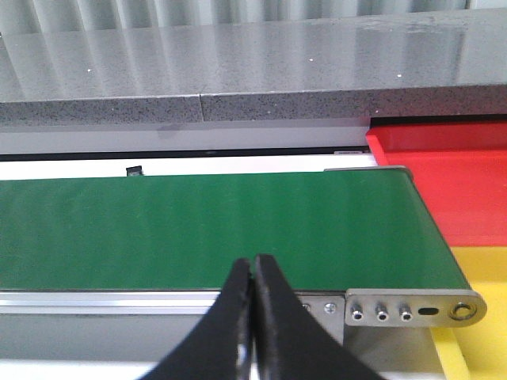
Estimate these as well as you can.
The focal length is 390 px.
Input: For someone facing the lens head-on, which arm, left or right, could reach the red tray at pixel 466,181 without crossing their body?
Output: left
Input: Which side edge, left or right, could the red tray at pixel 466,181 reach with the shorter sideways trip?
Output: right
